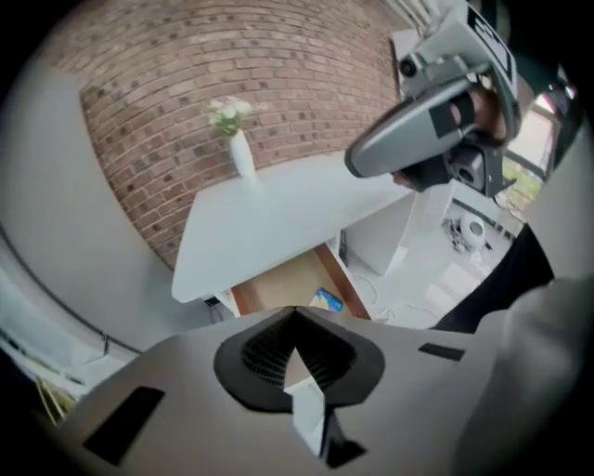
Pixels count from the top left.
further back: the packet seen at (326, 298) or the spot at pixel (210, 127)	the spot at pixel (210, 127)
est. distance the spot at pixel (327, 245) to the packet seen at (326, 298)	16.4cm
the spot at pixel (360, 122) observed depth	82.2cm
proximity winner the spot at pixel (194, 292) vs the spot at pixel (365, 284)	the spot at pixel (194, 292)
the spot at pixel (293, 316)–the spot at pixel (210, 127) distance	75.9cm
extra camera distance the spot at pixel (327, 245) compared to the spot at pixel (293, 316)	29.0cm
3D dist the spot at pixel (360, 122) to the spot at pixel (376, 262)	107.5cm
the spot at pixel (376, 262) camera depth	96.7cm
